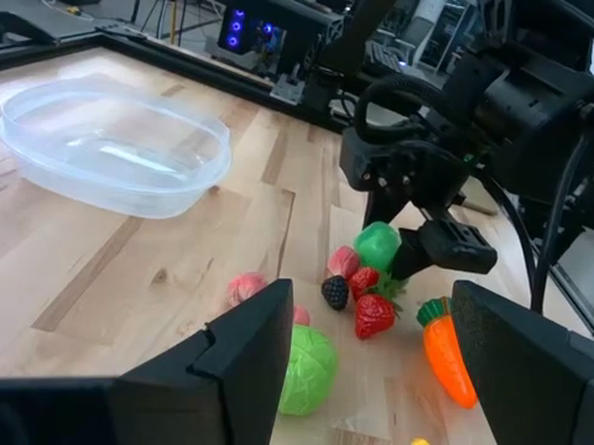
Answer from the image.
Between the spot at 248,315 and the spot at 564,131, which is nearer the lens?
The spot at 248,315
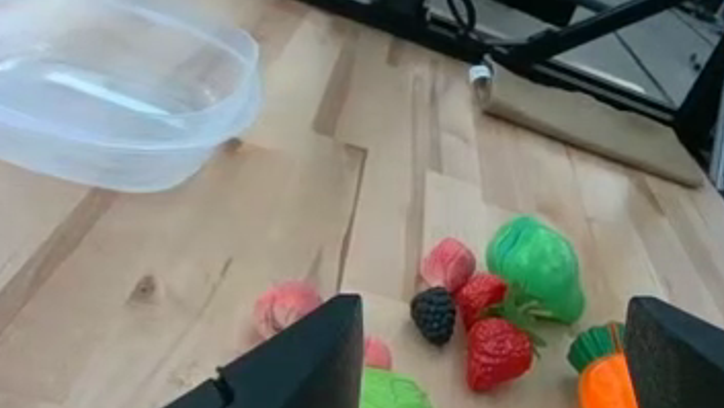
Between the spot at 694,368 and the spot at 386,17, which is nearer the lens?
The spot at 694,368
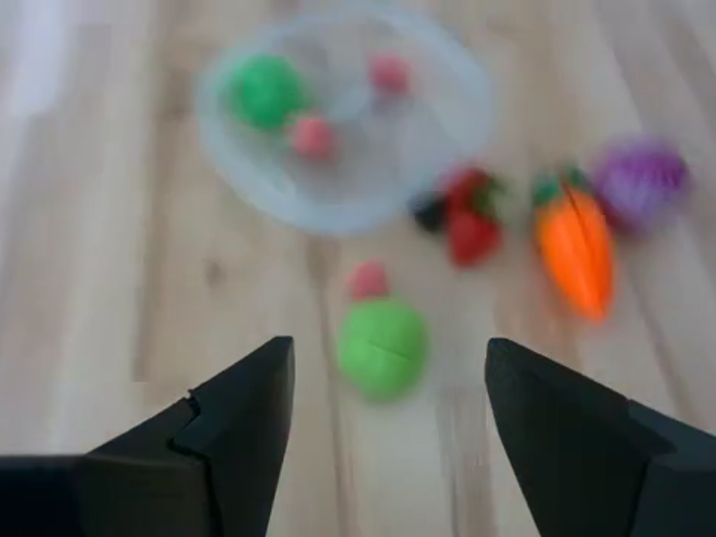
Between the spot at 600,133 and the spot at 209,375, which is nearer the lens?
The spot at 209,375
